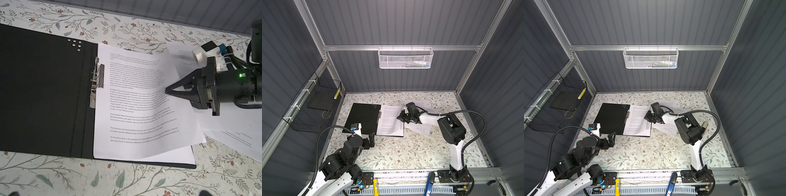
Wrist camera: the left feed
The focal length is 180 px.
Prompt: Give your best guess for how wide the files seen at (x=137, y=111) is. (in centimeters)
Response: 20.3

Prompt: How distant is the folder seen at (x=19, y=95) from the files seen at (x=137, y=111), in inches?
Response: 10.0

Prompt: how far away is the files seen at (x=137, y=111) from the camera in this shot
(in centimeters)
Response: 40.2

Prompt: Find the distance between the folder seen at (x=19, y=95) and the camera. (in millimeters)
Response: 360

